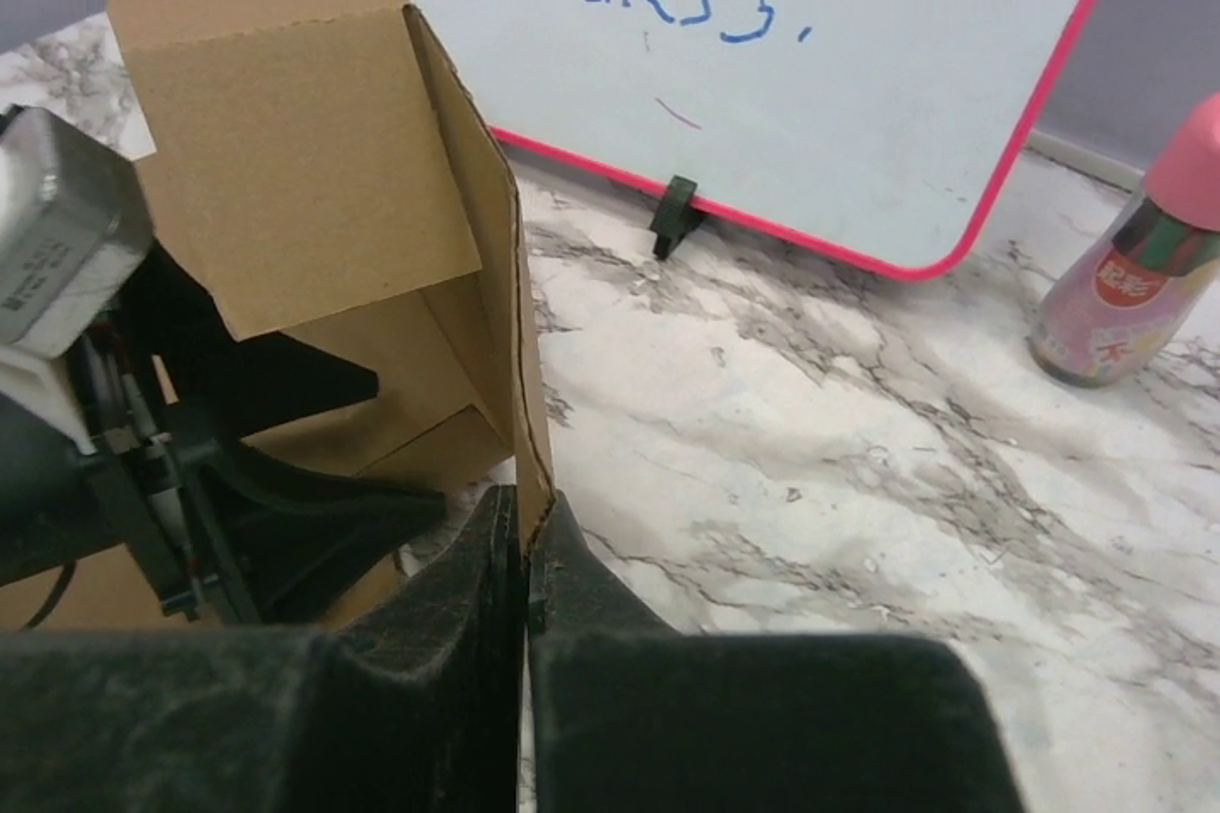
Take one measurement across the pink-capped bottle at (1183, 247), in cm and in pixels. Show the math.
Actual size ≈ 4.0 cm
Edges: (1129, 204), (1217, 274)
Size in pixels = √((1217 - 1129)² + (274 - 204)²) = 112 px
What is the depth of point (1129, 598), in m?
0.281
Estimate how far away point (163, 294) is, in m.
0.247
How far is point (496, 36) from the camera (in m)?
0.413
